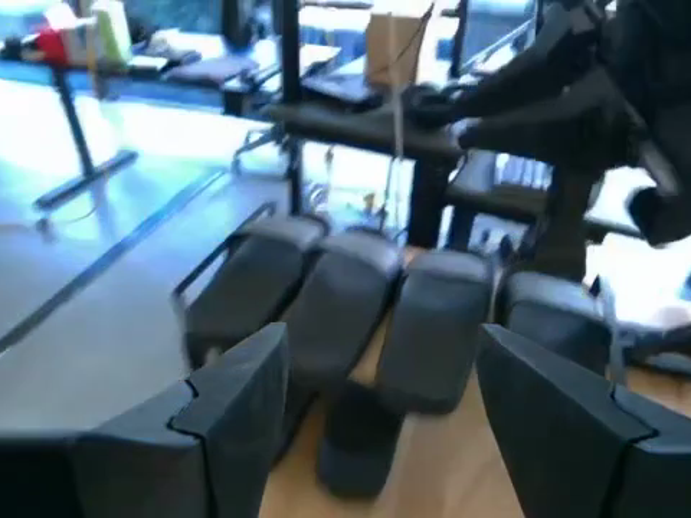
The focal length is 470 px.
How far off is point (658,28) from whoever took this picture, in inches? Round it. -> 9
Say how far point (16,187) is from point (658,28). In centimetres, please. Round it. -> 327
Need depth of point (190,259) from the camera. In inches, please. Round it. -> 87
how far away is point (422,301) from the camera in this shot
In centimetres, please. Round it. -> 44
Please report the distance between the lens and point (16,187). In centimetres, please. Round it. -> 271
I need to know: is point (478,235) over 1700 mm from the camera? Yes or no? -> no
